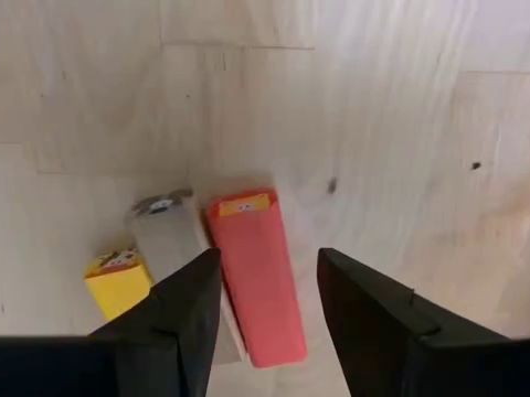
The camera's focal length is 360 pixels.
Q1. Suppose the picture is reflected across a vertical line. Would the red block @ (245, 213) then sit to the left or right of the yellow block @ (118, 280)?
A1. left

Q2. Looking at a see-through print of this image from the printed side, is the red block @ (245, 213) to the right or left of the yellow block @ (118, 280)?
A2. right

